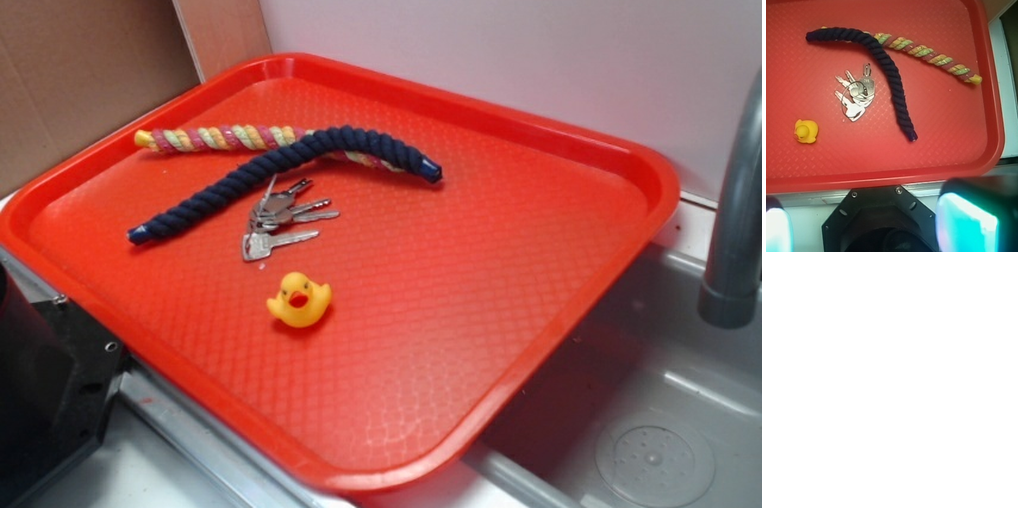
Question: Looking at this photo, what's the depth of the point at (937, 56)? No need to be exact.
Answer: 30cm

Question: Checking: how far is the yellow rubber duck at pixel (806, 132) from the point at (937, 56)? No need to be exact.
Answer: 21cm

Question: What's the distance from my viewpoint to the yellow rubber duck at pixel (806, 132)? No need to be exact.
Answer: 25cm

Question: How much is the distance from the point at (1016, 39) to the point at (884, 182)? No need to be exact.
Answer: 29cm

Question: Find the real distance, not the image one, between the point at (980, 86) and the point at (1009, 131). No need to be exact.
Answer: 8cm

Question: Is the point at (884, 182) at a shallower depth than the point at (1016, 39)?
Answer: yes

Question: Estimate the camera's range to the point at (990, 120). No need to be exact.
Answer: 30cm

